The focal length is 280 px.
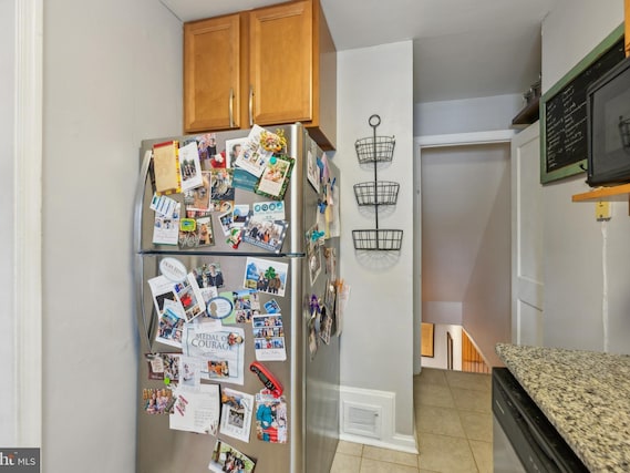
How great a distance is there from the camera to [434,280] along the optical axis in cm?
410

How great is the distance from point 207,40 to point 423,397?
2858 millimetres

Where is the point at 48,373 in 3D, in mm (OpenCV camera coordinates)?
(-923, 475, 990)

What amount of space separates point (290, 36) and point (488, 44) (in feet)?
4.26

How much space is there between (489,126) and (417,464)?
2520 millimetres

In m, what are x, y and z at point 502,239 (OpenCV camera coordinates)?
(2.02, 0.03, 3.04)

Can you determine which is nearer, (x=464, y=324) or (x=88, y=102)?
(x=88, y=102)

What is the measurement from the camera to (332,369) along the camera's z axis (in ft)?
5.29

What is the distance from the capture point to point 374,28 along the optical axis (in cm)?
163

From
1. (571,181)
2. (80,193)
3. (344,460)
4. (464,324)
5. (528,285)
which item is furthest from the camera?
(464,324)

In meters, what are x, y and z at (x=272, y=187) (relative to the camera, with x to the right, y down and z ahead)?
(-0.16, -0.18, 1.07)

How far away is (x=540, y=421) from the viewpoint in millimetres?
700

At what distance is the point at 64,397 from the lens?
1.04 m

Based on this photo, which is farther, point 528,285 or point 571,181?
point 528,285

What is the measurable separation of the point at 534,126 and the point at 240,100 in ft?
6.17

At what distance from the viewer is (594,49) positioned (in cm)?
120

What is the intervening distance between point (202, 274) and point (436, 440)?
1.77m

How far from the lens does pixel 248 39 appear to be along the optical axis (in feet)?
4.94

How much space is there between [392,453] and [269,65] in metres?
2.28

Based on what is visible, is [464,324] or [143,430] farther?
[464,324]

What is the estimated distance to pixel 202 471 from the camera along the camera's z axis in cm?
117

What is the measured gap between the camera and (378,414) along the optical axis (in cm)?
174

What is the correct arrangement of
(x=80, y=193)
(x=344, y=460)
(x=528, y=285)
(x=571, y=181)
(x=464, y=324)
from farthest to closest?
1. (x=464, y=324)
2. (x=528, y=285)
3. (x=344, y=460)
4. (x=571, y=181)
5. (x=80, y=193)
